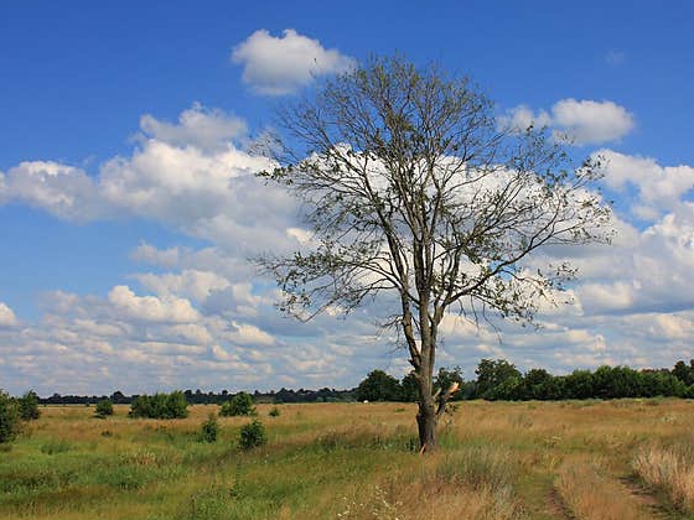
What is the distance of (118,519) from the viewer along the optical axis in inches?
612

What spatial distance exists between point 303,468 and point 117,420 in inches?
1929

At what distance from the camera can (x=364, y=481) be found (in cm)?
1618

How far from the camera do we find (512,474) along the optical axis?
57.9 ft

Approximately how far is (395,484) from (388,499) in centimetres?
150

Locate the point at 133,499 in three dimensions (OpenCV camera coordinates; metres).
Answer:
(-5.78, 6.59, 19.33)

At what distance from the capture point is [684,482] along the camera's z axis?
556 inches

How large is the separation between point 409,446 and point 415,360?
3402mm

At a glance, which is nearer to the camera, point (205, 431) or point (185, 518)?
point (185, 518)

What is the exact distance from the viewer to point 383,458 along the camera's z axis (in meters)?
20.7

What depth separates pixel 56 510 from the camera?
18.3m

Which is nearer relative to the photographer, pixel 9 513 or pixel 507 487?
pixel 507 487

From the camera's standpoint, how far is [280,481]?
19.1m

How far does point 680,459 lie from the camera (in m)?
17.2

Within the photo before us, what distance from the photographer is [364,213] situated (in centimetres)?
2456

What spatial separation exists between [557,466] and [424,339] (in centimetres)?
609

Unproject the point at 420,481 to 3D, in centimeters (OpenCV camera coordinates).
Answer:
(159, 472, 1433)

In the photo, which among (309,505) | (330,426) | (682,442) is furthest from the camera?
(330,426)

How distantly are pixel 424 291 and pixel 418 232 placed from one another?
2.16 metres

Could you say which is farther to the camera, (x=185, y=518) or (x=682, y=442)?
(x=682, y=442)

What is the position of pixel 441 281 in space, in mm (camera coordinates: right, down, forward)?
(3381, 790, 23866)

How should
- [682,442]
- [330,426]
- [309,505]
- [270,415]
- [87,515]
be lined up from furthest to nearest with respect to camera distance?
[270,415] → [330,426] → [682,442] → [87,515] → [309,505]

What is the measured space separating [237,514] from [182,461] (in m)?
17.4
